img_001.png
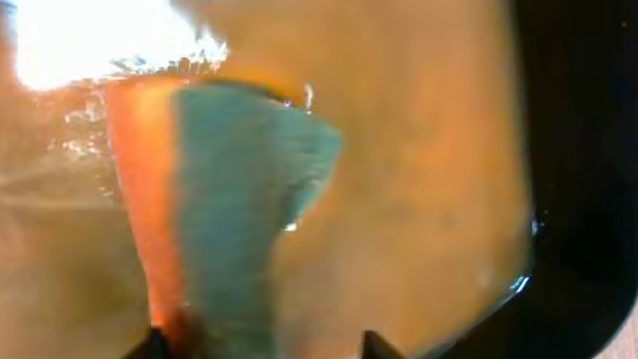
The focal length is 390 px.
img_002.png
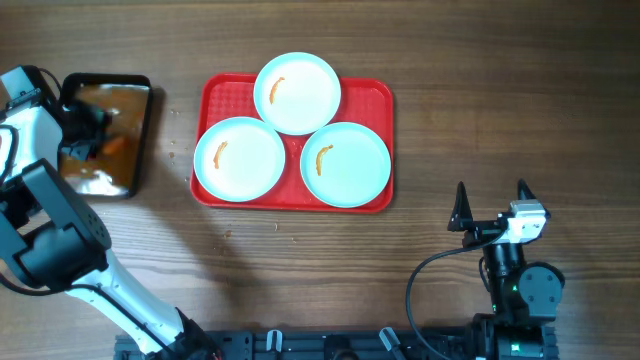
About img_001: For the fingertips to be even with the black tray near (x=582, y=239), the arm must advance 6cm.
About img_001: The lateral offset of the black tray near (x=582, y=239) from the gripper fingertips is 12cm to the right.
